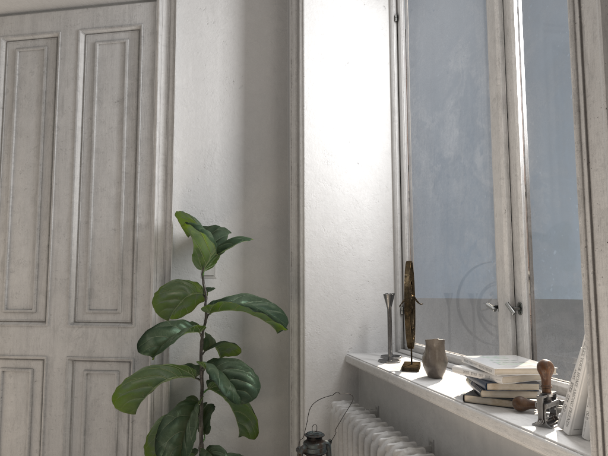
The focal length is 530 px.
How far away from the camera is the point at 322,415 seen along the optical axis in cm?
247

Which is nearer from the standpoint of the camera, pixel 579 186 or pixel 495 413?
pixel 579 186

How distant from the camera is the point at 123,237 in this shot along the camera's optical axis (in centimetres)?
277

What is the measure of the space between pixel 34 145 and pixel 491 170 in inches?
94.8

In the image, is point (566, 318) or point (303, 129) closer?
point (566, 318)

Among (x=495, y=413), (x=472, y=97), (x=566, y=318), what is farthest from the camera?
(x=472, y=97)

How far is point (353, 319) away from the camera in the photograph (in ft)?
8.35

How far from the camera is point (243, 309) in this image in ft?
7.73

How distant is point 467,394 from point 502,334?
0.33 metres

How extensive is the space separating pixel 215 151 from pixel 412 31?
46.1 inches

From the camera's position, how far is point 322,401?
8.11ft

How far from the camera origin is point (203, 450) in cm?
222

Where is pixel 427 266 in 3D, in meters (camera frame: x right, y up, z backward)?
(0.56, -0.15, -2.37)

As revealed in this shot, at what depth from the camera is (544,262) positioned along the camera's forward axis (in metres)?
1.61

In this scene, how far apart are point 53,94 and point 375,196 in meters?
1.87

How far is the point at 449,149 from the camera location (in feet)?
7.20

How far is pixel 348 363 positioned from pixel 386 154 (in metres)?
1.05

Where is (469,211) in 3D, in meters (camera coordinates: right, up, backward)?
(0.64, 0.08, -2.04)

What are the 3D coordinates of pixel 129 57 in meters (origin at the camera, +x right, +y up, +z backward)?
(-0.95, 0.95, -2.87)

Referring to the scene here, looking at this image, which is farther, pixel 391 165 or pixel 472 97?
pixel 391 165

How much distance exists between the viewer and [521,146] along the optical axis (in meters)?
1.72

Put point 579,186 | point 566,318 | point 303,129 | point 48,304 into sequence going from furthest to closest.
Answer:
point 48,304 → point 303,129 → point 566,318 → point 579,186

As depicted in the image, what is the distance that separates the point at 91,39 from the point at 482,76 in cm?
213
